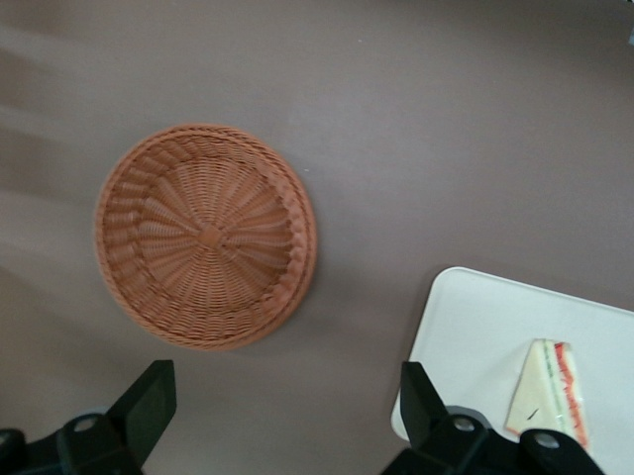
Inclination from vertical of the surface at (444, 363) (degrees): 89
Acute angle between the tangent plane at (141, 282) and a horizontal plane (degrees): 51
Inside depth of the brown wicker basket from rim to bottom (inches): 1.8
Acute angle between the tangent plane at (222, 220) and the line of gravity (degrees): 88
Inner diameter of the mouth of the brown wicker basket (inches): 10.8
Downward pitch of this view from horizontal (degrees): 83
